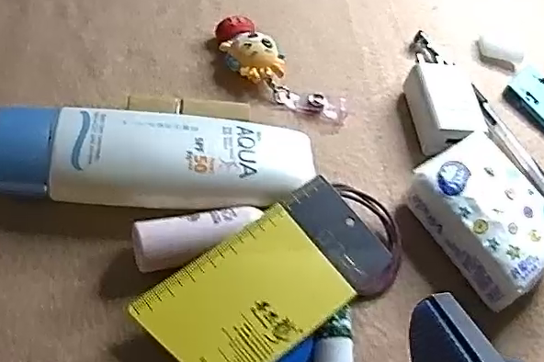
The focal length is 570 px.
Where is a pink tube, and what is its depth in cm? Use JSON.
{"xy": [188, 239], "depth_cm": 22.1}
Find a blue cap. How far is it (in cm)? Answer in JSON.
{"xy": [20, 151], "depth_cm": 23.1}
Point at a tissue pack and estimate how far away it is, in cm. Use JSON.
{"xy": [491, 217], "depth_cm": 22.4}
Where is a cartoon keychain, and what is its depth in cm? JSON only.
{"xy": [251, 54], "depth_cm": 29.3}
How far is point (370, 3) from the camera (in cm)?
35.8
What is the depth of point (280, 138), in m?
0.253
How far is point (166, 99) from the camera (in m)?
0.285
